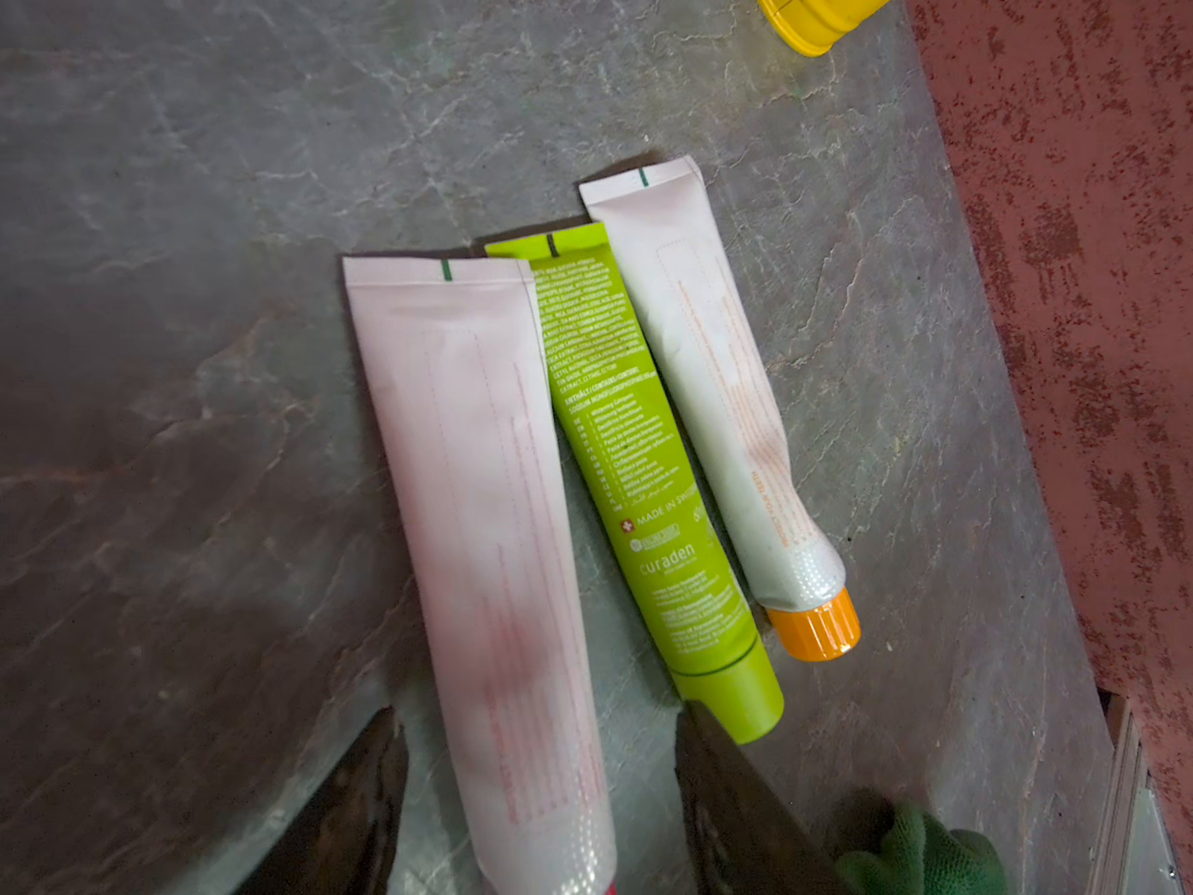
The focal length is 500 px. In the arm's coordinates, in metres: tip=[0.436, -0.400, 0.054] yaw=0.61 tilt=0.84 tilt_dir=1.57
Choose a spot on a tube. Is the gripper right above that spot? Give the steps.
Tube: pixel (444, 318)
Going straight down, the gripper lands at: (495, 702)
Gap right in the picture: about -0.011 m
Gap up in the picture: about 0.085 m
Picture right, in the arm's axes = (cos(yaw), sin(yaw)) = (cos(0.61), sin(0.61)) = (0.820, 0.573)
Picture up, in the arm's axes = (-sin(yaw), cos(yaw)) = (-0.573, 0.820)
Move = gap right * picture right + gap up * picture up = -0.011 * (0.820, 0.573) + 0.085 * (-0.573, 0.820) = (-0.058, 0.063) m
New position = tip + move = (0.436, -0.400) + (-0.058, 0.063) = (0.378, -0.337) m
Length of the move = sqrt((-0.058)^2 + 0.063^2) = 0.086 m
Lined up (within 0.02 m)? 0.086 >= 0.02, so no
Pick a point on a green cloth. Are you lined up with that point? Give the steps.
Green cloth: pixel (927, 862)
Going straight down, the gripper lands at: (495, 702)
Gap right in the picture: about 0.191 m
Gap up in the picture: about -0.083 m
Picture right, in the arm's axes = (cos(yaw), sin(yaw)) = (cos(0.61), sin(0.61)) = (0.820, 0.573)
Picture up, in the arm's axes = (-sin(yaw), cos(yaw)) = (-0.573, 0.820)
Move = gap right * picture right + gap up * picture up = 0.191 * (0.820, 0.573) + (-0.083) * (-0.573, 0.820) = (0.204, 0.041) m
New position = tip + move = (0.436, -0.400) + (0.204, 0.041) = (0.640, -0.359) m
Length of the move = sqrt(0.204^2 + 0.041^2) = 0.208 m
Lined up (within 0.02 m)? 0.208 >= 0.02, so no
